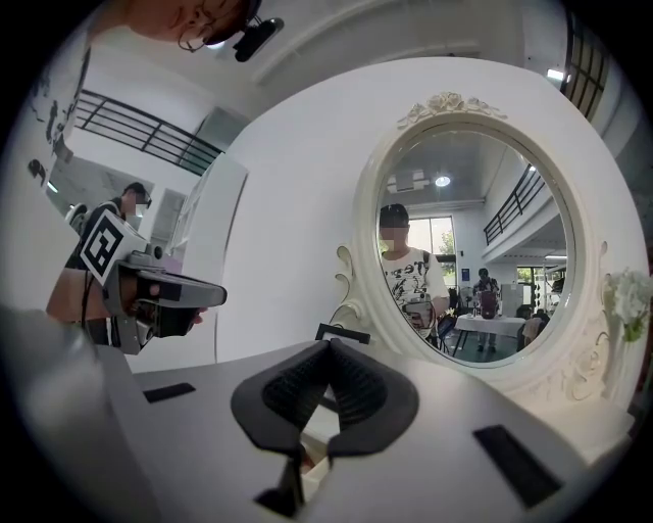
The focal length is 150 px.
Input: need distance the surface at <247, 293> to the surface at <384, 142>
Output: 0.77 metres
Input: Looking at this photo, what's the depth of the surface at <247, 293>?
Output: 0.66 metres
Input: So how far away from us is the surface at <274, 319> in this picture?
Output: 0.52 metres
Input: Which is at less depth: the surface at <436, 174> or the surface at <304, 271>?
Output: the surface at <436, 174>
Input: From this vantage point, how far off is the surface at <441, 145>?
Output: 0.30 metres
